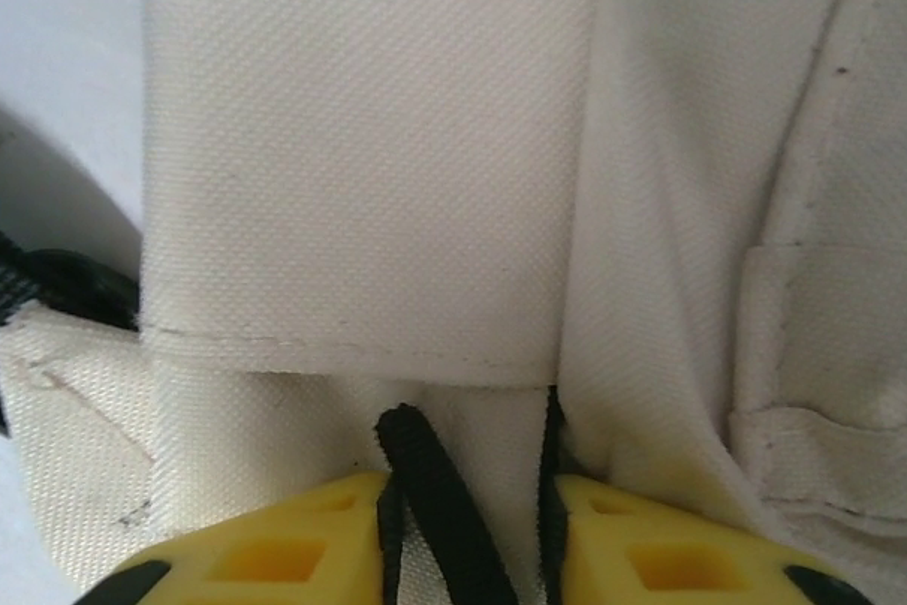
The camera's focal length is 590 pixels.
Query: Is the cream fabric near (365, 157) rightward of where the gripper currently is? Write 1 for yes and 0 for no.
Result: 0
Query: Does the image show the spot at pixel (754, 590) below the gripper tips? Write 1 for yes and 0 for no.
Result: 1.
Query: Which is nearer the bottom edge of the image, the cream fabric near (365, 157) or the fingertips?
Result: The fingertips.
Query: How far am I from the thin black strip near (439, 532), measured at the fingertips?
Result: 0.021 meters.
